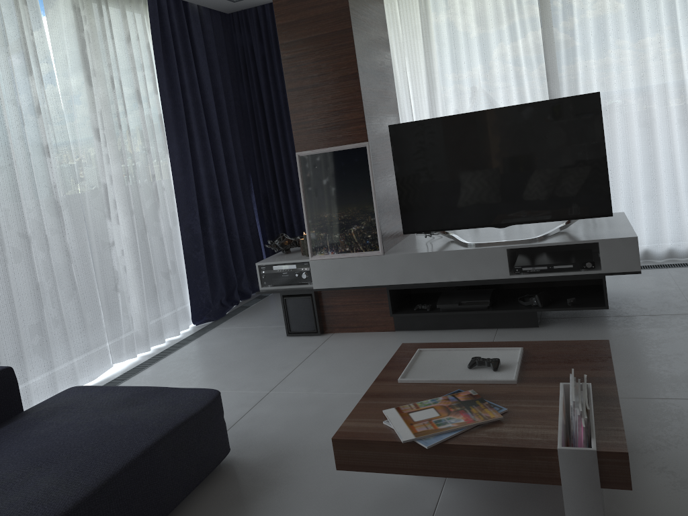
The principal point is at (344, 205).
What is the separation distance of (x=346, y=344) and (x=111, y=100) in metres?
2.23

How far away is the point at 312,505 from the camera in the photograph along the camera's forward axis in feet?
6.63

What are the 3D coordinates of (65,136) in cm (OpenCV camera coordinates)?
(-169, -41, 359)

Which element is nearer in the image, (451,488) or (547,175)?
(451,488)

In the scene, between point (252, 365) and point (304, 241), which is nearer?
point (252, 365)

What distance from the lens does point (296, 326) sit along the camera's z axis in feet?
12.9

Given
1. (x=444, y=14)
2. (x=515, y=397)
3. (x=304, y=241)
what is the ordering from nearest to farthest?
(x=515, y=397)
(x=304, y=241)
(x=444, y=14)

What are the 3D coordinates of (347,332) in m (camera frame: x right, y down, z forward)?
(0.02, 0.83, 3.87)

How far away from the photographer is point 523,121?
136 inches

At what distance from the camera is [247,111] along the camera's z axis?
5516 mm

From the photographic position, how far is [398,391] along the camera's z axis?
2.02 meters

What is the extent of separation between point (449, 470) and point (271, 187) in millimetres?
4108

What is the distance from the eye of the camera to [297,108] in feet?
12.4

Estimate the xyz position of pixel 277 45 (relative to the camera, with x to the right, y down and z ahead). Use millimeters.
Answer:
(-599, -1430, 5314)

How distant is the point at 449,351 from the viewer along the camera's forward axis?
2307 millimetres

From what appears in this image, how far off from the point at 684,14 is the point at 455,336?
2.85 meters

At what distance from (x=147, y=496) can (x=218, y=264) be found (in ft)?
10.2

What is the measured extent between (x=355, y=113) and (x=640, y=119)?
2280mm

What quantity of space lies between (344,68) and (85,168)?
69.2 inches

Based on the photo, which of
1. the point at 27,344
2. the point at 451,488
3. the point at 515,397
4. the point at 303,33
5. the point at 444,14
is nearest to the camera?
the point at 515,397

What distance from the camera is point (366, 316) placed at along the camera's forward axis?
12.5 ft

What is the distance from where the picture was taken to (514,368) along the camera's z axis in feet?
6.75
